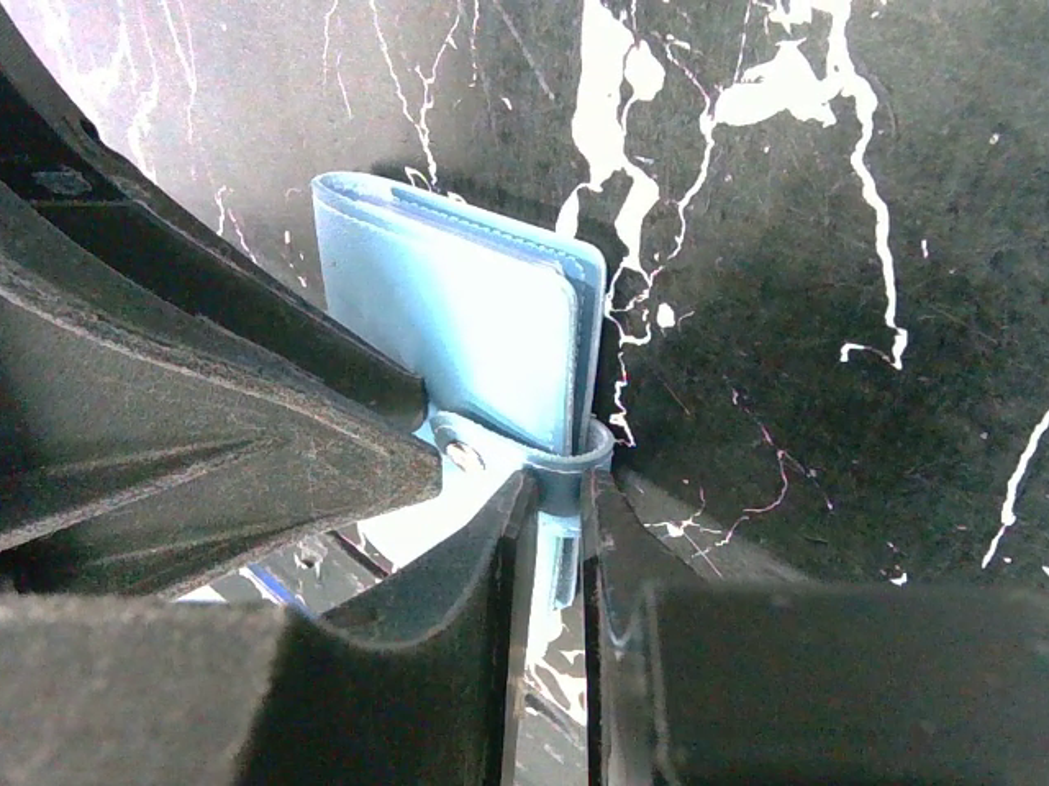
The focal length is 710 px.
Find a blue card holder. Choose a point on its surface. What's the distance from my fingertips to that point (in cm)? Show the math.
Where the fingertips would meet: pixel (555, 484), depth ~ 14.9 cm
Blue card holder: pixel (467, 290), depth ~ 13.9 cm
Ahead = object depth - fingertip depth = 13.9 - 14.9 = -1.0 cm
Right of the fingertips ~ -1.7 cm
Down from the fingertips ~ -3.9 cm
Total distance = sqrt(ahead**2 + right**2 + down**2) = sqrt((-1.0)**2 + (-1.7)**2 + (-3.9)**2) = 4.4 cm
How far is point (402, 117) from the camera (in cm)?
15.4
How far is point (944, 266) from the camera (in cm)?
10.5
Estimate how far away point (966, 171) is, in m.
0.098
